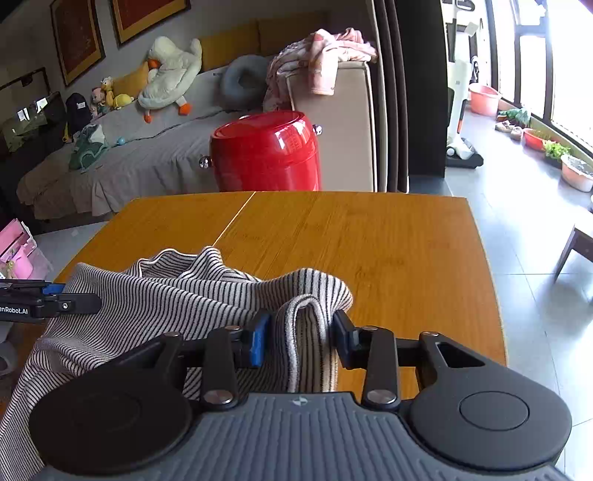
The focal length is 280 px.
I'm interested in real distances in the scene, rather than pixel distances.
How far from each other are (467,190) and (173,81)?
1741 mm

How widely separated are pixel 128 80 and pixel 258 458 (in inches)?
89.00

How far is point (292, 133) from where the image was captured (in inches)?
21.26

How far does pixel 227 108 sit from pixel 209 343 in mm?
1481

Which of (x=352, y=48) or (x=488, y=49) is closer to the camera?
(x=352, y=48)

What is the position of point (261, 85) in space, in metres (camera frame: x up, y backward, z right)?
(0.810, -1.169, -0.187)

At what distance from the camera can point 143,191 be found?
106.8 centimetres

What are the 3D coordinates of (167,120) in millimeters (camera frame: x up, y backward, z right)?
(801, -1425, -811)

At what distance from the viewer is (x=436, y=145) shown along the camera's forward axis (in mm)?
1199

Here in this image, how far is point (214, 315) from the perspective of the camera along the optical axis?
6.15 inches

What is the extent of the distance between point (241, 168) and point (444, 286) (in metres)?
0.475

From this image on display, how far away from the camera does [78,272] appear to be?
21.7 cm

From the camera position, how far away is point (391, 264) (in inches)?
8.67

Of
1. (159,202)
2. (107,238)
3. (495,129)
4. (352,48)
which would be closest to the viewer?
(107,238)

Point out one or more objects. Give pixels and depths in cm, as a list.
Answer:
- black-and-white striped knit garment (155,307): 16.6 cm
- orange-brown wooden counter (388,240): 24.3 cm

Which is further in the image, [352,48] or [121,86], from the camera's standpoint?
[121,86]

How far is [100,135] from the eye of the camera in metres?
1.549

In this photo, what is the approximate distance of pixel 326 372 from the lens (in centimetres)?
11.4
